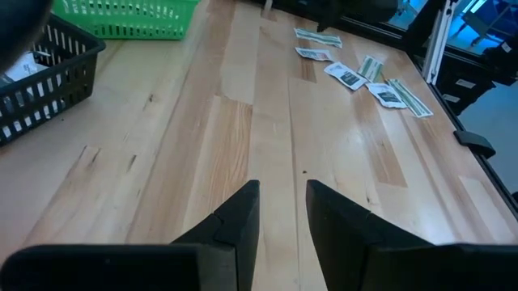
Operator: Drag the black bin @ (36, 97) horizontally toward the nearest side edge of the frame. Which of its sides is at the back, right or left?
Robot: right
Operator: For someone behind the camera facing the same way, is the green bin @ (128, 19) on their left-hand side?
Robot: yes
